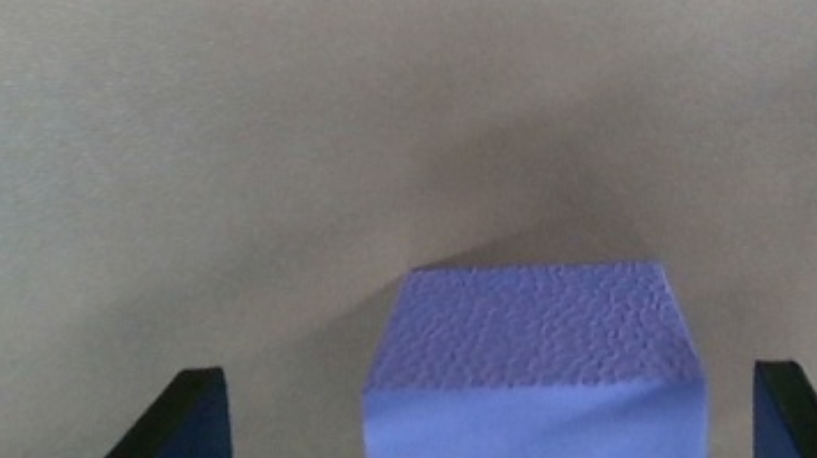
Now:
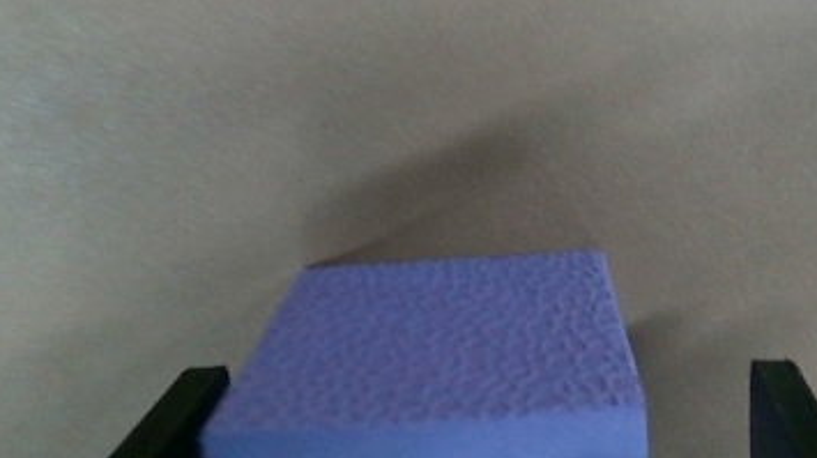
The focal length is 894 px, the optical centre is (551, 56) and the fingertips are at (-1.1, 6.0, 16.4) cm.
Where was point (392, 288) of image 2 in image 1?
[488, 288]
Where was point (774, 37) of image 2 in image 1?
[808, 86]
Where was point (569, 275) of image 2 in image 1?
[635, 280]
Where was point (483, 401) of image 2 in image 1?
[578, 373]
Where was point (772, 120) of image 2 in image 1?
[805, 156]
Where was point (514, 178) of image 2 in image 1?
[586, 199]
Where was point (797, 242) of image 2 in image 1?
out of view
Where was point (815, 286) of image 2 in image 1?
out of view
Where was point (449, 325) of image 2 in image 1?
[541, 317]
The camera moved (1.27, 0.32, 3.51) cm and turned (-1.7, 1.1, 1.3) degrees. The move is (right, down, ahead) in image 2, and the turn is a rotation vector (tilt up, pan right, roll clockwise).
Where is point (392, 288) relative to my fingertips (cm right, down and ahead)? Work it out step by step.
Match in image 1: (488, 288)
Lens distortion: small
Without the rotation = (488, 288) rotated by (1.7, -1.1, -1.3) degrees = (476, 262)
Disparity in x = 476 - 392 = 84 px
Pixels from centre = 476 - 551 = -75 px
Depth = (focal length * move right - pixels from centre * move ahead) / disparity = (894 * 1.27 - (-75) * 3.51) / 84 = (1135.38 - (-263.25)) / 84 = 1398.63 / 84 = 16.7 cm
Right of the camera = (x - centre x) * depth / focal length = (392 - 551) * 16.7 / 894 = -3.0 cm
Down from the camera = (y - centre y) * depth / focal length = (288 - 56) * 16.7 / 894 = 4.3 cm
From the fingertips = (right, down, depth) - fingertips = (-3.0, 4.3, 16.7) - (-1.1, 6.0, 16.4) = (-1.9, -1.7, 0.3) cm
Between the fingers? maybe
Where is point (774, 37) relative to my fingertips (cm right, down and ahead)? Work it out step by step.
Match in image 1: (808, 86)
Lens distortion: small
Without the rotation = (808, 86) rotated by (1.7, -1.1, -1.3) degrees = (790, 54)
Disparity in y = 54 - 37 = 17 px
Pixels from centre = 54 - 56 = -2 px
Depth = (focal length * move down - pixels from centre * move ahead) / disparity = (894 * 0.32 - (-2) * 3.51) / 17 = (286.08 - (-7.02)) / 17 = 293.1 / 17 = 17.2 cm
Right of the camera = (x - centre x) * depth / focal length = (774 - 551) * 17.2 / 894 = 4.3 cm
Down from the camera = (y - centre y) * depth / focal length = (37 - 56) * 17.2 / 894 = -0.4 cm
From the fingertips = (right, down, depth) - fingertips = (4.3, -0.4, 17.2) - (-1.1, 6.0, 16.4) = (5.4, -6.4, 0.8) cm
Between the fingers? no
